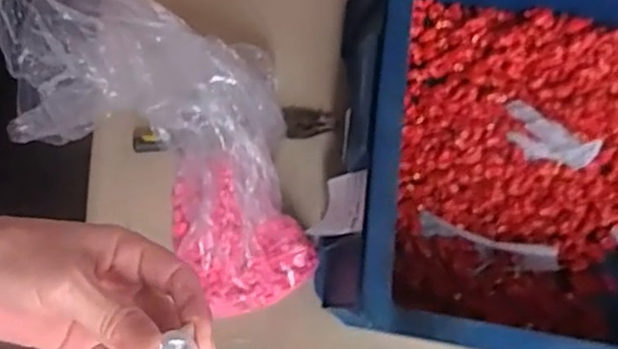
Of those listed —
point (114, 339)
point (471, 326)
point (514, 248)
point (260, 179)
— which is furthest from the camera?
point (514, 248)

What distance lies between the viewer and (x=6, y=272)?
286 mm

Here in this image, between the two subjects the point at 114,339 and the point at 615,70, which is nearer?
the point at 114,339

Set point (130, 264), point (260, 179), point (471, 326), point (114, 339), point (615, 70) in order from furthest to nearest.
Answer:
point (615, 70) > point (260, 179) > point (471, 326) > point (130, 264) > point (114, 339)

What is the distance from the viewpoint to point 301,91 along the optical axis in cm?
80.6

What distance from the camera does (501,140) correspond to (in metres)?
0.687

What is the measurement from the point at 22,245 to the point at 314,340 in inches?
15.28

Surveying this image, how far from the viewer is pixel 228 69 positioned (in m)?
0.521

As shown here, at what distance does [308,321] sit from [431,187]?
169mm

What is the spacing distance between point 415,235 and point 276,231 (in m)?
0.131

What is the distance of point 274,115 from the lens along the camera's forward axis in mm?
571

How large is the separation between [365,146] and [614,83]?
32.0 centimetres

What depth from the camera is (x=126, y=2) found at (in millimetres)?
534

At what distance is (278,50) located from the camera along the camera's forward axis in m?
0.812

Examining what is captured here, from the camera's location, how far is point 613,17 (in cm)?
72.9

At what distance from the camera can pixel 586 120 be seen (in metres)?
0.712

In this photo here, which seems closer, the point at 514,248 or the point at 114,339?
the point at 114,339

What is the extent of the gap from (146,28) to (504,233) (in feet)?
1.242

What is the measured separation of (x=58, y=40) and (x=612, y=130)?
53.5cm

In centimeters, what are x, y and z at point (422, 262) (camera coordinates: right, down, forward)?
(9.6, 7.7, 64.6)

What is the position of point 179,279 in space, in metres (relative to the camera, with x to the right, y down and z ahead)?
(-0.062, 0.050, 0.316)

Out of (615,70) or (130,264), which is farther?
(615,70)

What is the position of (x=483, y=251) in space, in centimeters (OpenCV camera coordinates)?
(15.2, 6.8, 67.0)
